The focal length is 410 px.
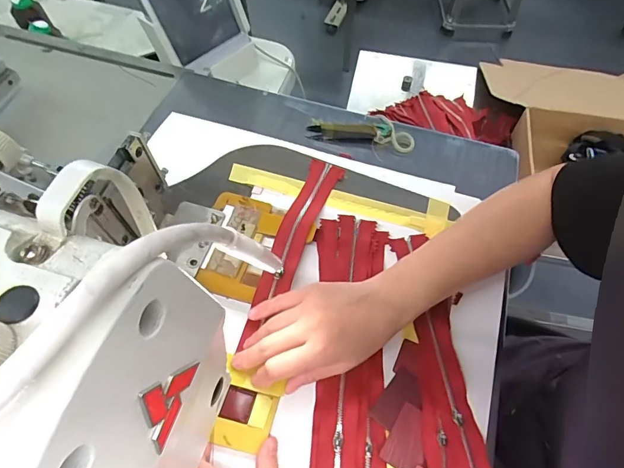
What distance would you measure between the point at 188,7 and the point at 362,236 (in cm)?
52.9

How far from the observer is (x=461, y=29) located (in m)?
1.996

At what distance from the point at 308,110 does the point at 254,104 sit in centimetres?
7.1

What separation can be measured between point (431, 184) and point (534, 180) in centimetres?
11.8

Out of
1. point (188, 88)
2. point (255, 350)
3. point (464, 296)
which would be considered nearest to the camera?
point (255, 350)

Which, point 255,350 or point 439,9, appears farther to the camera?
point 439,9

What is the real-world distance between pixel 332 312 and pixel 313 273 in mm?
92

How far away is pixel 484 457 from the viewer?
339 millimetres

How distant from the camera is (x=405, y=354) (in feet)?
1.242

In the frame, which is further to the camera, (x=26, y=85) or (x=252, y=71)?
(x=252, y=71)

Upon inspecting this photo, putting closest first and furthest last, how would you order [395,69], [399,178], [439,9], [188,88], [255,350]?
[255,350] → [399,178] → [188,88] → [395,69] → [439,9]

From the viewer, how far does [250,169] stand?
0.494m

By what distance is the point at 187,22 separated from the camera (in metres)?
0.721

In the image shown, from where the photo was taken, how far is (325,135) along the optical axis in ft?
1.713

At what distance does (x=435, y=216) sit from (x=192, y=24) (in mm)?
552

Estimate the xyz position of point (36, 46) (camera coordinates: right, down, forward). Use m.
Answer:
(-0.394, -0.269, 0.629)

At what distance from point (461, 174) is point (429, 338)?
0.719ft

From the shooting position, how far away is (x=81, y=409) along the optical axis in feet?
0.434

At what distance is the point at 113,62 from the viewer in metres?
0.618

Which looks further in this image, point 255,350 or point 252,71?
point 252,71

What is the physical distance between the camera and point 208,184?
48.4cm

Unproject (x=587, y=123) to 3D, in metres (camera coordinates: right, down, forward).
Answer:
(0.554, -0.222, 0.793)

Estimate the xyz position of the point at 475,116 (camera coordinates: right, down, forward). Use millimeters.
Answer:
(345, -246, 844)
